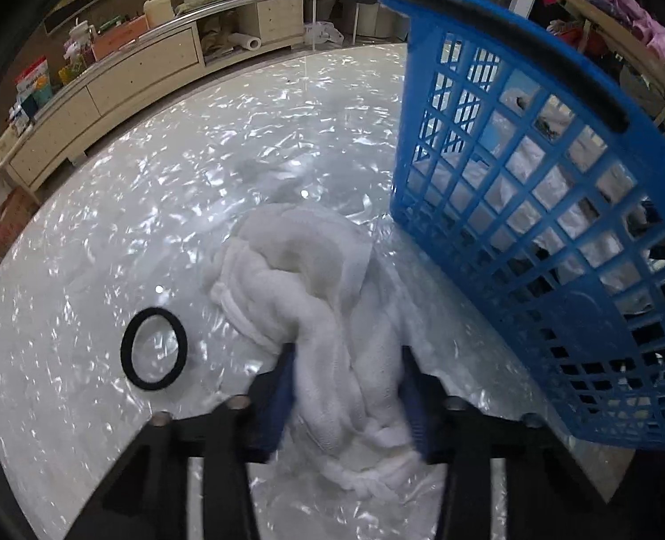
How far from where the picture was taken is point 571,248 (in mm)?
58

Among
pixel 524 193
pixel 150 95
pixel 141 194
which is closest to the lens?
pixel 524 193

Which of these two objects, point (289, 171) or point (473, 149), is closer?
point (473, 149)

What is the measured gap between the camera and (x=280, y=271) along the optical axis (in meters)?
0.127

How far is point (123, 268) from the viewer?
143 mm

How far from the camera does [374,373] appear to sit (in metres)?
0.102

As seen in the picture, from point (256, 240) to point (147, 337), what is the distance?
0.084 meters

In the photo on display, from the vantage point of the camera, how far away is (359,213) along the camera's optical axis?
16.1 centimetres

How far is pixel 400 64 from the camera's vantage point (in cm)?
26.7

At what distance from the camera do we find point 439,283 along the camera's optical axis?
143 millimetres

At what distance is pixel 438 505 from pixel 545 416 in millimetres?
83

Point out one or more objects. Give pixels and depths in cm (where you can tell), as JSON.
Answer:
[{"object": "long cream cabinet", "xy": [133, 85]}, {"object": "clothes rack", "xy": [637, 48]}, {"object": "black ring", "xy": [154, 354]}, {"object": "crumpled white cloth", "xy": [315, 293], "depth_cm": 11.9}, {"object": "blue basket", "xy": [563, 231]}]

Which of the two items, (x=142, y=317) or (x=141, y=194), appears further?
(x=141, y=194)

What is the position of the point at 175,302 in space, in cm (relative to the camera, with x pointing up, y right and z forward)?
(-1.7, -8.9, 13.5)

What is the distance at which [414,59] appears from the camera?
0.065 metres

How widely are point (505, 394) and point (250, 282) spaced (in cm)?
14.9

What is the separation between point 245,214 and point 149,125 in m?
0.190

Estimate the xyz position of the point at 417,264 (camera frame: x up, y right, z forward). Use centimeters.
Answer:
(0.3, 4.7, 14.7)
